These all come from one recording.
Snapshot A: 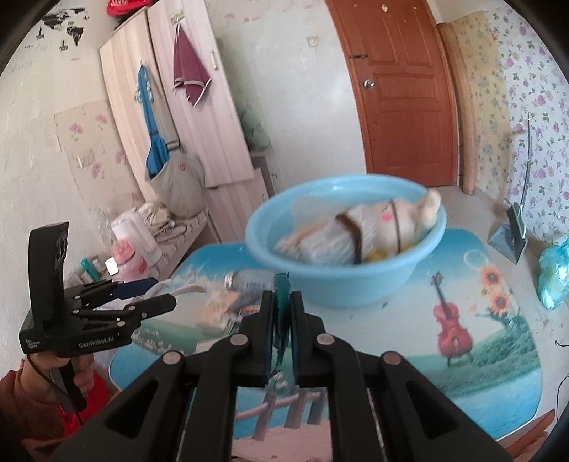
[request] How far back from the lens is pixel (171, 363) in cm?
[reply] 5.7
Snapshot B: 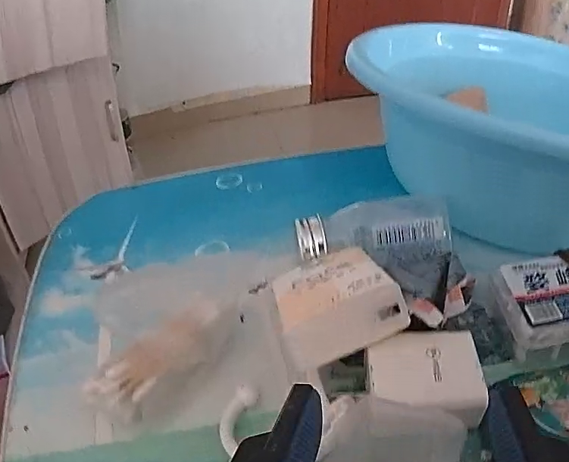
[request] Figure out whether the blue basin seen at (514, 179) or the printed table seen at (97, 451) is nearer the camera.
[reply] printed table
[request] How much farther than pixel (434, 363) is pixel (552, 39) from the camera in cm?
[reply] 144.3
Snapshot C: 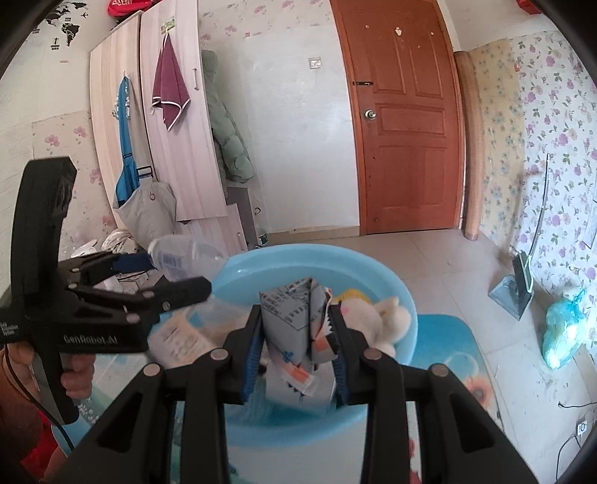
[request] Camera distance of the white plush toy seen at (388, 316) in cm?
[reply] 14.2
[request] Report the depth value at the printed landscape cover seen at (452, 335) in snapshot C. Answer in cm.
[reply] 23.4
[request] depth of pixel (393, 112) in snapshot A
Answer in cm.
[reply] 127.0
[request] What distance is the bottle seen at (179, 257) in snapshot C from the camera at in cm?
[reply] 15.4
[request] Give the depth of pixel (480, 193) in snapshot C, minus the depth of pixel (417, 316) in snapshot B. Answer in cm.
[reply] 104.5
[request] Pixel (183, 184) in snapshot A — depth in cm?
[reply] 92.6
